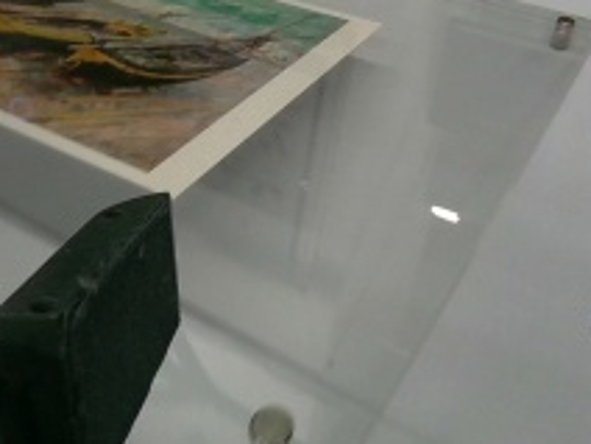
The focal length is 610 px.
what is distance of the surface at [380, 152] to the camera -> That's 9 in.
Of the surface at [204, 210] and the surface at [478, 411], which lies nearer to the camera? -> The surface at [478, 411], I think.
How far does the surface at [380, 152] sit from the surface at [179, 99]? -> Estimated: 3 in.
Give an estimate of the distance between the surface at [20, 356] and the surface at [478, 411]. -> 5 in
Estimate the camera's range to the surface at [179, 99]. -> The surface at [179, 99] sits about 8 in away.
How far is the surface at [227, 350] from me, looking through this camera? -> About 7 in.
